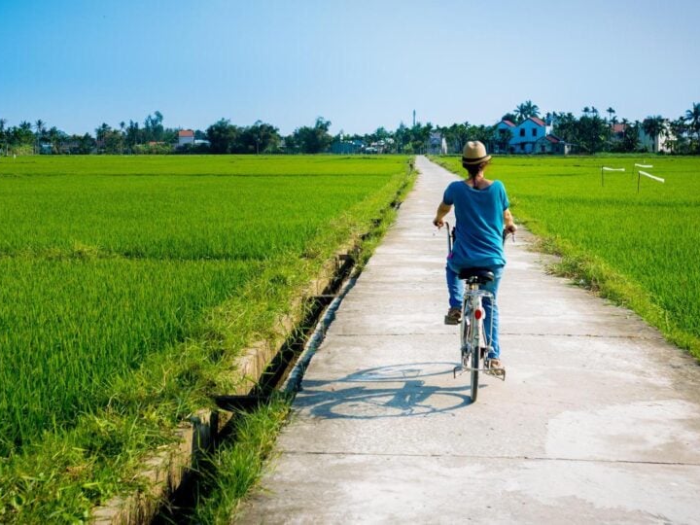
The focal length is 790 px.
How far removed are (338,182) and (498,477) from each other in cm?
2594

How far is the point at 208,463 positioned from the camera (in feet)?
11.2

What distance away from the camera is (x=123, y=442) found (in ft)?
9.90

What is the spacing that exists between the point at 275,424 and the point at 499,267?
1.45 meters

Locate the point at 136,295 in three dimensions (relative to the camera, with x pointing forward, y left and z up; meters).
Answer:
(6.43, 1.73, -0.26)

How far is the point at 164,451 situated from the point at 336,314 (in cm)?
286

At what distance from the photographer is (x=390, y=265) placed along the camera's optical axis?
8307 mm

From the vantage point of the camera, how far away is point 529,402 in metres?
3.79

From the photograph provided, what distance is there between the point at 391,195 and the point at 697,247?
463 inches

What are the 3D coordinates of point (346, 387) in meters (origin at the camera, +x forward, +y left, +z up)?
(4.07, 0.02, -0.64)

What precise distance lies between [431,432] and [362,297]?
3169 millimetres

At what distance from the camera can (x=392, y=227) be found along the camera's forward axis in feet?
40.6

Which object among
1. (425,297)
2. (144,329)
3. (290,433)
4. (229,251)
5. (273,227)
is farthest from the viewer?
(273,227)

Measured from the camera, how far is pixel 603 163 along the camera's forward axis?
53.5 m

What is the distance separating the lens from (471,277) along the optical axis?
395 centimetres

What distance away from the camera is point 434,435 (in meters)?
3.36

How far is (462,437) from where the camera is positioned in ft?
10.9

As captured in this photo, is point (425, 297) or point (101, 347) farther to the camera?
point (425, 297)

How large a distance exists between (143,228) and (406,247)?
453 centimetres

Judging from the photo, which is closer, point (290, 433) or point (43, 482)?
point (43, 482)

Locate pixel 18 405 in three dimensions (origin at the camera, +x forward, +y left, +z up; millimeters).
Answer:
(3444, 1438, -623)

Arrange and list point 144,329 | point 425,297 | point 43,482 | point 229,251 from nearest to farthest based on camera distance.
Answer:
point 43,482 → point 144,329 → point 425,297 → point 229,251

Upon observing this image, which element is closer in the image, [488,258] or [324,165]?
[488,258]
